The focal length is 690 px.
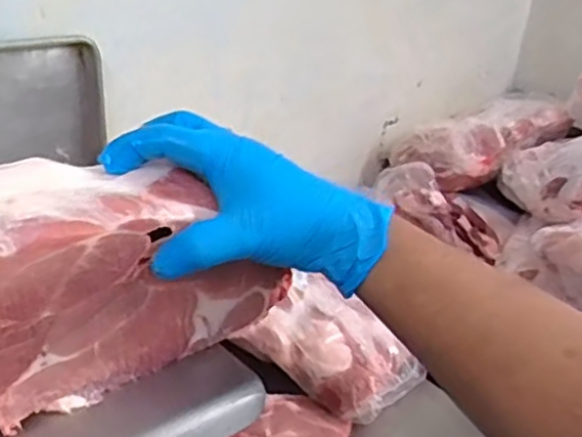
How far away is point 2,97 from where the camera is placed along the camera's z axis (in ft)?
2.821

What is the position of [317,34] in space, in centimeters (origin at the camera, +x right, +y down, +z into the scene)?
(4.7, -32.0, 120.8)

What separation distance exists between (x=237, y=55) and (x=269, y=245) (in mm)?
730

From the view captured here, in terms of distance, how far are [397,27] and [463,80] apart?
0.236m

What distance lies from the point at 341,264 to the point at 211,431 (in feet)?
0.419

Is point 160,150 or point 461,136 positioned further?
point 461,136

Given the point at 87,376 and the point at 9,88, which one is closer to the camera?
the point at 87,376

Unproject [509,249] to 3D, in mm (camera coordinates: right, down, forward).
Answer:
(363, 51, 1130)

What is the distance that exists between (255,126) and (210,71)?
0.406 feet

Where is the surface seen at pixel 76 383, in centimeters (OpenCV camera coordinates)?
(-12.6, 9.7, 40.7)

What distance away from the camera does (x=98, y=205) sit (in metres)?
0.390

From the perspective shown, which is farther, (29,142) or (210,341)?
(29,142)

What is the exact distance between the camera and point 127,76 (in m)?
0.953

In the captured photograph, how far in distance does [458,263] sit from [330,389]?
0.542m

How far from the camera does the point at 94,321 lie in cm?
39.9

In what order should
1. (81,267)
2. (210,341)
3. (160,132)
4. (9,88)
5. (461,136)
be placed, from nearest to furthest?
(81,267)
(160,132)
(210,341)
(9,88)
(461,136)

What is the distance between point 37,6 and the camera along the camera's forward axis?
2.779 ft

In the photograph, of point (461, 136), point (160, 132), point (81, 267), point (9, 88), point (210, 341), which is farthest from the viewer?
point (461, 136)

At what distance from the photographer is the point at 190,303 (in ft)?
1.451

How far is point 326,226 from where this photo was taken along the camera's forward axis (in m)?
0.419

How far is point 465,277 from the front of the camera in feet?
1.356

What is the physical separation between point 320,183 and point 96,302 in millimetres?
153

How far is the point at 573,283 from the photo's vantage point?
929mm
